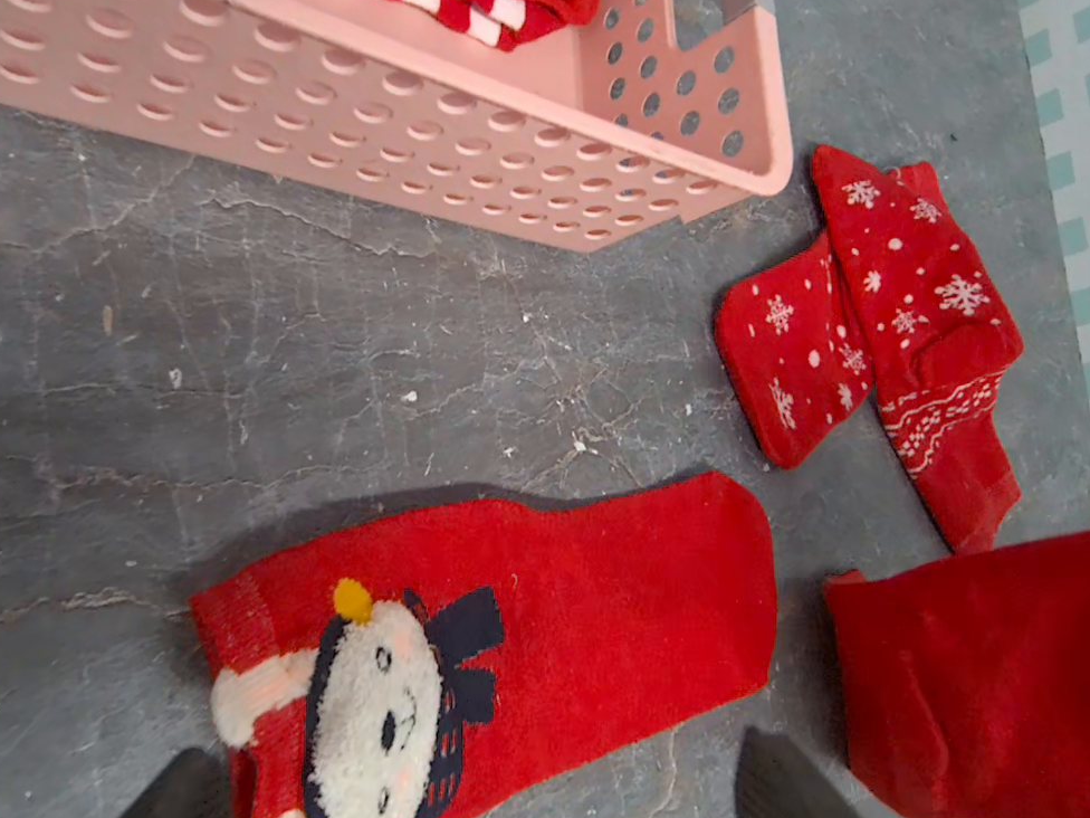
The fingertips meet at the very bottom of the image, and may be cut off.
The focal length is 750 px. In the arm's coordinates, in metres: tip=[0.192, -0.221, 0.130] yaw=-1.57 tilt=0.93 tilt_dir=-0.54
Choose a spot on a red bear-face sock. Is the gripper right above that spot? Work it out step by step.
Red bear-face sock: at (508, 649)
Spot straight below the gripper: (234, 709)
Gap right in the image ≈ 0.088 m
Gap up in the image ≈ 0.010 m
Image right, in the arm's axes = (cos(yaw), sin(yaw)) = (cos(-1.57), sin(-1.57)) = (0.001, -1.000)
Image up, in the arm's axes = (-sin(yaw), cos(yaw)) = (1.000, 0.001)
Move = gap right × image right + gap up × image up = 0.088 × (0.001, -1.000) + 0.010 × (1.000, 0.001) = (0.010, -0.088) m
Goal = tip + move = (0.192, -0.221) + (0.010, -0.088) = (0.202, -0.309) m
Length of the move = √(0.010² + (-0.088)²) = 0.089 m
Lined up (within 0.02 m)? 0.089 ≥ 0.02, so no
